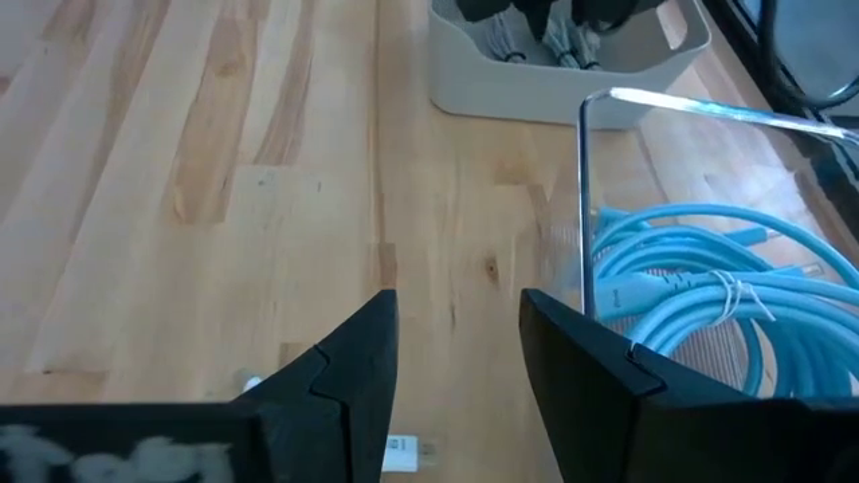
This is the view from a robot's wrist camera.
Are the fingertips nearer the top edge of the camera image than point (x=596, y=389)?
Yes.
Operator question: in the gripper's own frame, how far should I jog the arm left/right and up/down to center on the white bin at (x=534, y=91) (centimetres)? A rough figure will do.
Go 7 cm right and 5 cm up.
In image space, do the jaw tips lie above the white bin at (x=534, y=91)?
No.
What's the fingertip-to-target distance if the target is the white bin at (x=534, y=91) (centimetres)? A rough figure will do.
26 cm in a straight line.
